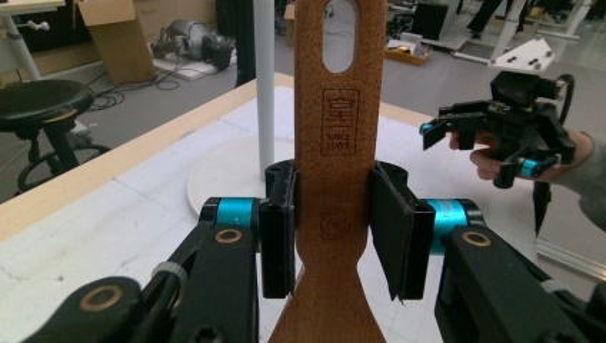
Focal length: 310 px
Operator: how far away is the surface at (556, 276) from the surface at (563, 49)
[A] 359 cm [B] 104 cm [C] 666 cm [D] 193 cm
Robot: A
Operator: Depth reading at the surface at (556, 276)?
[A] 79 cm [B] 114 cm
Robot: B
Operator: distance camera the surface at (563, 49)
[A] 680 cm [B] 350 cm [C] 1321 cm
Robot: B
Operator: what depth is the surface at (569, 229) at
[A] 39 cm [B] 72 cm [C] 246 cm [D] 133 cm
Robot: D
